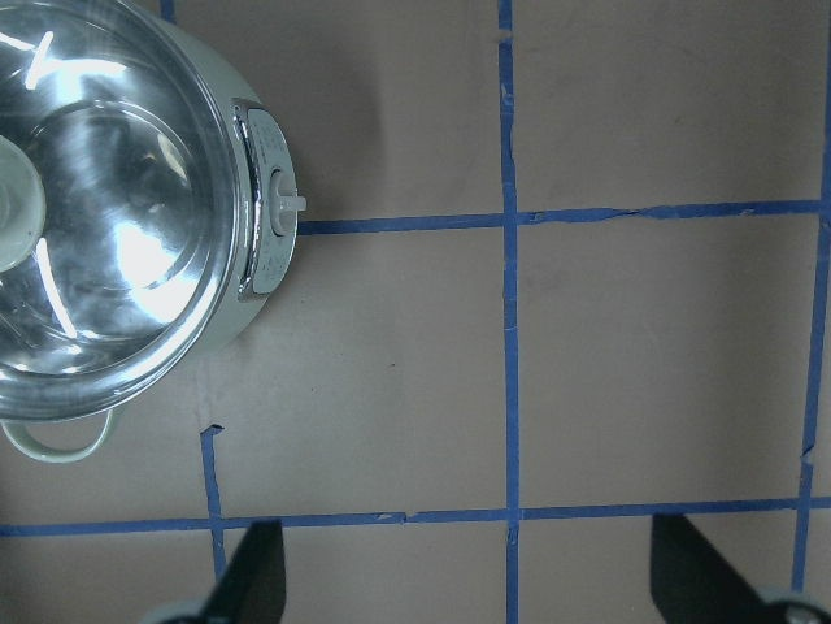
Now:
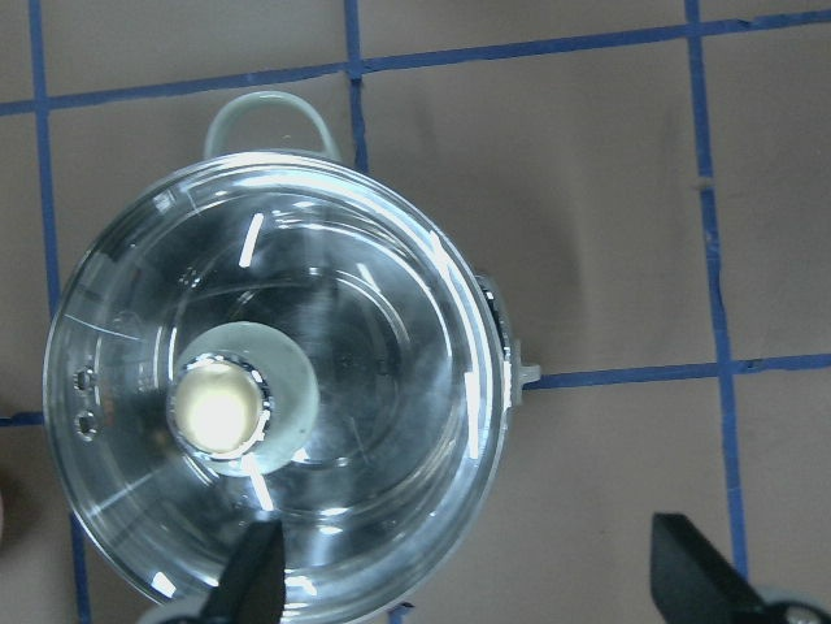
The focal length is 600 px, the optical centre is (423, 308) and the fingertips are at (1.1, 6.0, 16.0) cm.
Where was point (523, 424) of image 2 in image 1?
[324, 267]
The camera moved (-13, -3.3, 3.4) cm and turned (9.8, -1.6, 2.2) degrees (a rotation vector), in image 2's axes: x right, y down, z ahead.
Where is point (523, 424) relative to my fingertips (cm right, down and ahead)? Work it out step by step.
In image 1: (324, 267)
Lens distortion: small
Without the rotation = (324, 267) rotated by (-9.8, 1.6, -2.2) degrees = (341, 373)
Shift in x = 341 − 523 = -182 px
Pixels from centre = 341 − 423 = -82 px
Depth = (focal length × move right − pixels from centre × move ahead) ÷ shift = (600 × (-13) − (-82) × 3.4) ÷ (-182) = (-7800 − (-278.8)) ÷ (-182) = -7521.2 ÷ (-182) = 41.3 cm
Right of the camera = (x − centre x) × depth ÷ focal length = (523 − 423) × 41.3 ÷ 600 = 6.9 cm
Down from the camera = (y − centre y) × depth ÷ focal length = (424 − 308) × 41.3 ÷ 600 = 8.0 cm
From the fingertips = (right, down, depth) − fingertips = (6.9, 8.0, 41.3) − (1.1, 6.0, 16.0) = (5.8, 2.0, 25.3) cm
If I closed now, would that point be between the fingertips? no
